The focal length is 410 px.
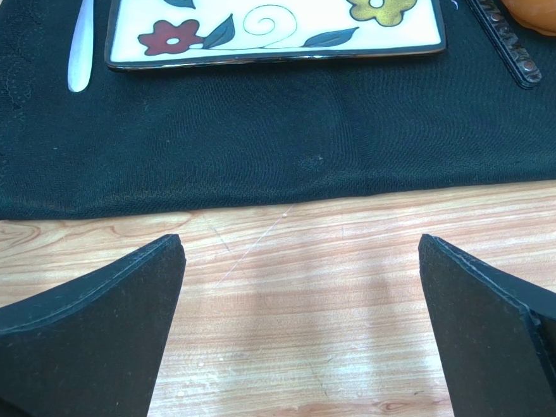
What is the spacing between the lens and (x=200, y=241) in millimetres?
225

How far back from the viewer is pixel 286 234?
0.733 ft

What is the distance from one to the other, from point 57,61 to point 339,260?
0.219 m

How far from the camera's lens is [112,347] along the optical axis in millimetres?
98

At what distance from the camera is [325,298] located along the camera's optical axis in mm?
208

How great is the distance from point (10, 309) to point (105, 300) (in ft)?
0.059

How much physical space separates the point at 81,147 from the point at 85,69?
6.2 cm

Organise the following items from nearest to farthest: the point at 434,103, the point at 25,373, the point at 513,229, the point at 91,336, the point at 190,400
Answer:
the point at 25,373 → the point at 91,336 → the point at 190,400 → the point at 513,229 → the point at 434,103

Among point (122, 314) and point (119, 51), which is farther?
point (119, 51)

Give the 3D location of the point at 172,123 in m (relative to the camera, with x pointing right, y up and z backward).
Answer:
(-0.061, 0.050, -0.243)

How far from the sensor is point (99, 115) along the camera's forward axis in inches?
9.75

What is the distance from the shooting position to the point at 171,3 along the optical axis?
27.8 centimetres

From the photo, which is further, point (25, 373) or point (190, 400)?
point (190, 400)

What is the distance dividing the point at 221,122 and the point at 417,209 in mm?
124

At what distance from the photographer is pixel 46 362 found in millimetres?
75

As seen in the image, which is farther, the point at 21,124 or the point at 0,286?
the point at 21,124

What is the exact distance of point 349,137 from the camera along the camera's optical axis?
23.2 cm

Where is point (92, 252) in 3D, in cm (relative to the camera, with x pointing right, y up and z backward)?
(-10.0, -2.4, -22.7)

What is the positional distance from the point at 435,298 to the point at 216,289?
0.390 feet

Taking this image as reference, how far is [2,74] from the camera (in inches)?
9.98

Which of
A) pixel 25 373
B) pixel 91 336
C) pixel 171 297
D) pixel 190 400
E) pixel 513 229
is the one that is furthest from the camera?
pixel 513 229

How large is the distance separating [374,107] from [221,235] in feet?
0.383

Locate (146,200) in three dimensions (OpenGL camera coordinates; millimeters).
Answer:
(-71, 4, -225)
